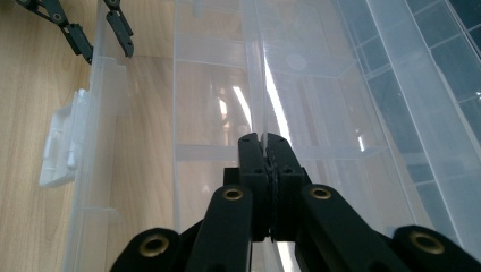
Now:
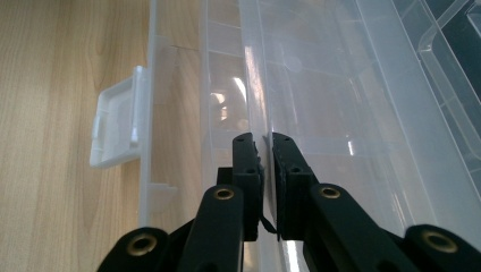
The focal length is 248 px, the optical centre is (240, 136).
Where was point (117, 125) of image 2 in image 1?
[64, 146]
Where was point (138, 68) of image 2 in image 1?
[80, 92]
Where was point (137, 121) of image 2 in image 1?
[75, 145]
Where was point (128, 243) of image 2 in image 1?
on the gripper
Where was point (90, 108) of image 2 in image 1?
hidden
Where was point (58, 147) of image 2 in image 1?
[22, 164]
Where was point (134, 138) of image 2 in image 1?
[70, 163]
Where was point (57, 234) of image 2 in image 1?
[19, 247]
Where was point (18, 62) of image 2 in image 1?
out of view
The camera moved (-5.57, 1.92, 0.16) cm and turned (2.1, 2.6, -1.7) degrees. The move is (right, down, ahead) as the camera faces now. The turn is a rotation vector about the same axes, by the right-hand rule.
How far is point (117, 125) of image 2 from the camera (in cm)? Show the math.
In image 1: (64, 146)
Lens distortion: small
Without the rotation = (64, 146) rotated by (-2.1, -2.6, 1.7) degrees = (46, 150)
Parallax in x = 46 − 117 = -71 px
Pixels from centre = 46 − 240 = -194 px
Depth = (focal length × move right − pixels from centre × move ahead) ÷ parallax = (248 × (-5.57) − (-194) × 0.16) ÷ (-71) = (-1381.36 − (-31.04)) ÷ (-71) = -1350.32 ÷ (-71) = 19.0 cm
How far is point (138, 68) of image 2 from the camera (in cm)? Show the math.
In image 1: (80, 92)
Lens distortion: small
Without the rotation = (80, 92) rotated by (-2.1, -2.6, 1.7) degrees = (66, 95)
Parallax in x = 66 − 138 = -72 px
Pixels from centre = 66 − 240 = -174 px
Depth = (focal length × move right − pixels from centre × move ahead) ÷ parallax = (248 × (-5.57) − (-174) × 0.16) ÷ (-72) = (-1381.36 − (-27.84)) ÷ (-72) = -1353.52 ÷ (-72) = 18.8 cm
